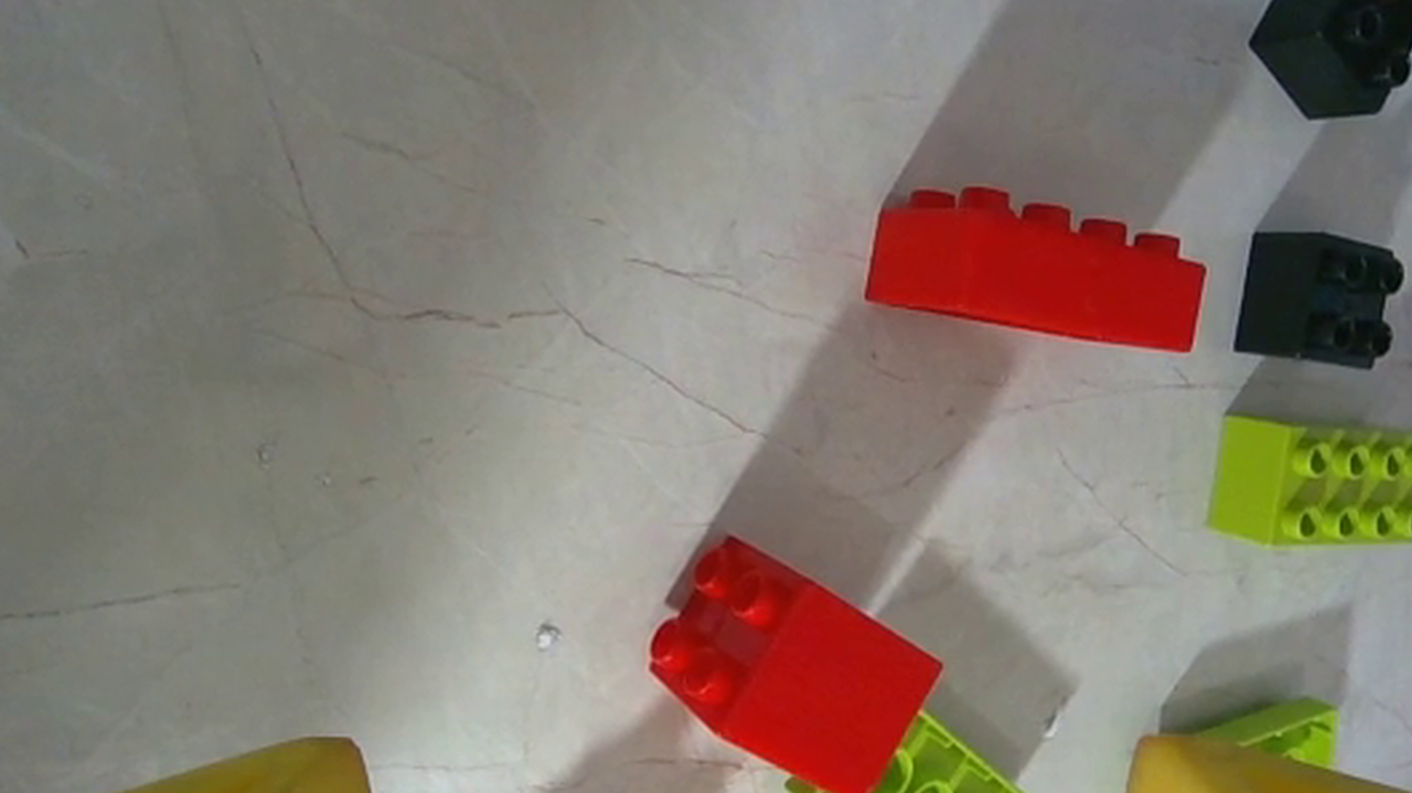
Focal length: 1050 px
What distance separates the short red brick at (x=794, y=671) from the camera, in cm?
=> 18.6
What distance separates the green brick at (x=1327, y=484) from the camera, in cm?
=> 26.9
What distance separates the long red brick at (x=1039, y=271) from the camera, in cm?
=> 19.8
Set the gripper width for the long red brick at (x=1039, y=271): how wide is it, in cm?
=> 2.5
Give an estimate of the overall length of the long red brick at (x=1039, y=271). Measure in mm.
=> 70
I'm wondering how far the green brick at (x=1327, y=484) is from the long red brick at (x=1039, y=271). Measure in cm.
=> 12.7
